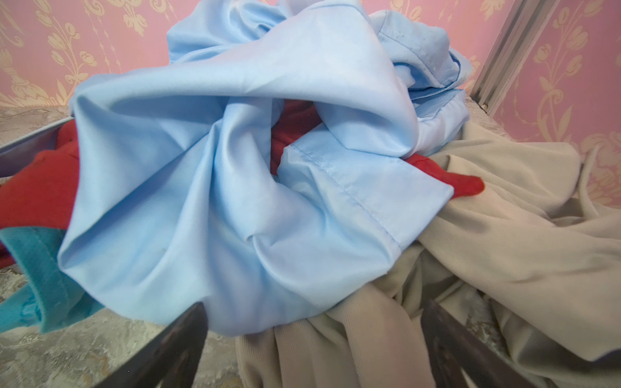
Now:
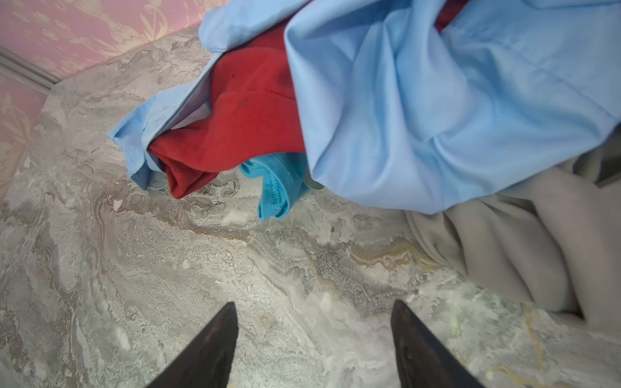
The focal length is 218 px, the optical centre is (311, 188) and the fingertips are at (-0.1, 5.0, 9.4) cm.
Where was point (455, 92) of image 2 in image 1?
[263, 194]
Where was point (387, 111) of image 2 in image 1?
[185, 200]
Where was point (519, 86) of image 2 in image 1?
[331, 203]
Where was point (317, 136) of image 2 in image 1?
[86, 213]
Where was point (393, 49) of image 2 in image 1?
[217, 146]
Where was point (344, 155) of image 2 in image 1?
[126, 243]
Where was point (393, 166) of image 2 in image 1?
[170, 262]
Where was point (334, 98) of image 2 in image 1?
[127, 174]
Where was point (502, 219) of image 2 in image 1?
[323, 349]
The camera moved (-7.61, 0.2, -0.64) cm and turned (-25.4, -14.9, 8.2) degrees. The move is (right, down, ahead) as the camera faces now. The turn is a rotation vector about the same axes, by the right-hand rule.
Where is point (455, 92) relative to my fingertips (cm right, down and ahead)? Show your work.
In image 1: (263, 194)
Lens distortion: small
Without the rotation = (263, 194) rotated by (25.4, 14.9, -8.2) degrees = (314, 96)
Shift in x = 314 - 455 = -141 px
Pixels from centre = 314 - 311 = 3 px
Depth = (focal length * move right - pixels from centre * move ahead) / shift = (218 * (-7.61) - 3 * (-0.64)) / (-141) = (-1658.98 - (-1.92)) / (-141) = -1657.06 / (-141) = 11.8 cm
Right of the camera: about 7.8 cm
Down from the camera: about -4.9 cm
From the fingertips = (right, down, depth) - fingertips = (7.8, -4.9, 11.8) - (-0.1, 5.0, 9.4) = (7.9, -9.9, 2.4) cm
Between the fingers? no
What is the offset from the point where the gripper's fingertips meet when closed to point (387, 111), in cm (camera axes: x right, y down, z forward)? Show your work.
In image 1: (185, 200)
Lens distortion: small
Without the rotation = (185, 200) rotated by (25.4, 14.9, -8.2) degrees = (244, 117)
Shift in x = 244 - 387 = -143 px
Pixels from centre = 244 - 311 = -67 px
Depth = (focal length * move right - pixels from centre * move ahead) / shift = (218 * (-7.61) - (-67) * (-0.64)) / (-143) = (-1658.98 - 42.88) / (-143) = -1701.86 / (-143) = 11.9 cm
Right of the camera: about 4.1 cm
Down from the camera: about -4.0 cm
From the fingertips = (right, down, depth) - fingertips = (4.1, -4.0, 11.9) - (-0.1, 5.0, 9.4) = (4.2, -9.0, 2.5) cm
Between the fingers? no
